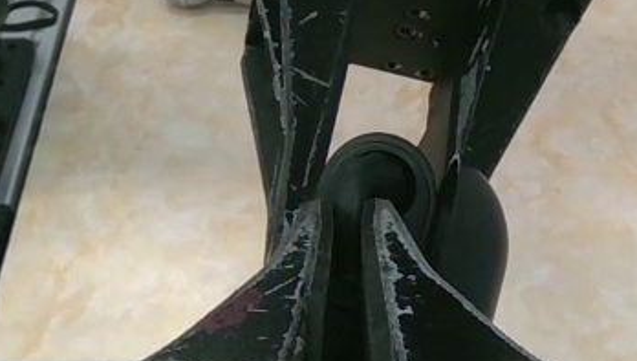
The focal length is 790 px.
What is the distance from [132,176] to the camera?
514 mm

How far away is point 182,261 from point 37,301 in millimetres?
81

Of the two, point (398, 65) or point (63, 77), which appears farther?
point (63, 77)

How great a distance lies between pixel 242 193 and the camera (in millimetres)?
506

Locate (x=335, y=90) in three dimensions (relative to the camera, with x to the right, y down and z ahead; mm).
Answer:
(4, -19, 163)

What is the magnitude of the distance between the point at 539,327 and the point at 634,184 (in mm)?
133

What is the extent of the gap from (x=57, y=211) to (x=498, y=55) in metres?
0.392

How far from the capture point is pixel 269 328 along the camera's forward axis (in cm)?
8.9

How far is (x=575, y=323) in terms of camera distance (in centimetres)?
44.2

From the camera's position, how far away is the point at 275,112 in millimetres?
189

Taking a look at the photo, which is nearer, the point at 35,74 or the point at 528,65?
the point at 528,65

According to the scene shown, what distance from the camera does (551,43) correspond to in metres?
0.159

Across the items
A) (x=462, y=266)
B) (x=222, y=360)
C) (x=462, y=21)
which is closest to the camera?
(x=222, y=360)

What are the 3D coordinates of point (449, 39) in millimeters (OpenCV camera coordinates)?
(33, -35, 193)

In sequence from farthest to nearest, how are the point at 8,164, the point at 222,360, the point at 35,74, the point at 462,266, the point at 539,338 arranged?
the point at 35,74, the point at 8,164, the point at 539,338, the point at 462,266, the point at 222,360

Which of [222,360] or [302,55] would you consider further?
[302,55]

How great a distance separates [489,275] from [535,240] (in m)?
0.332

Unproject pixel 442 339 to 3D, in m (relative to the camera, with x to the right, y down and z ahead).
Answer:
(0.013, 0.017, 0.085)

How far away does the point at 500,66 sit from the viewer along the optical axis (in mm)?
161

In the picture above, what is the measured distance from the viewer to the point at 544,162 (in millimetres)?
521

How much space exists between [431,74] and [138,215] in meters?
0.326

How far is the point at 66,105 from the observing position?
558mm

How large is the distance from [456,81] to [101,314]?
323 millimetres
